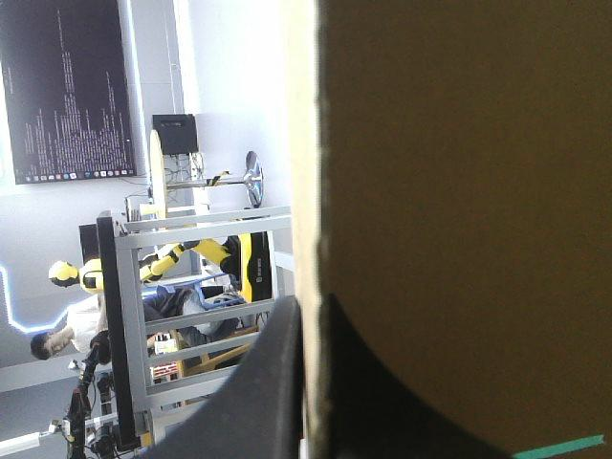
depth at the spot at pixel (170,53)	4.93 m.
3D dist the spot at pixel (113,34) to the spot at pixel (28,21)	0.74 m.
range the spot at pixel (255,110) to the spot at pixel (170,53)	2.34 m.
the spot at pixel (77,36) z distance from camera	4.68 m.
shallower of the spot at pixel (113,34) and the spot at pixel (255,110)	The spot at pixel (255,110).
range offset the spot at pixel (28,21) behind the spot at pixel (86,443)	2.84 m.
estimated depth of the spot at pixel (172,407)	1.70 m.
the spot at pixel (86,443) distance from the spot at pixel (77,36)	4.17 m.
